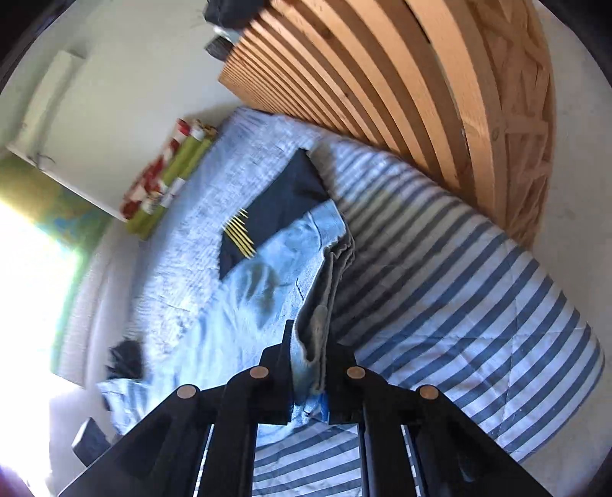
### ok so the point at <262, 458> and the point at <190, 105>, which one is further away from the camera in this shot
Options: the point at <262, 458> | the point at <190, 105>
the point at <190, 105>

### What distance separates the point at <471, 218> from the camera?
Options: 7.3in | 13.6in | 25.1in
7.3in

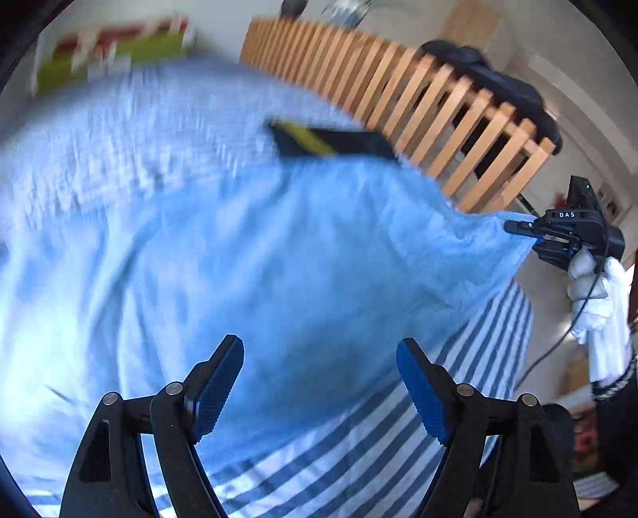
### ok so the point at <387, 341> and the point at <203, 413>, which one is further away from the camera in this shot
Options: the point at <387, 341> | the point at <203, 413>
the point at <387, 341>

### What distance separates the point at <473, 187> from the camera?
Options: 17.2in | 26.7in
17.2in

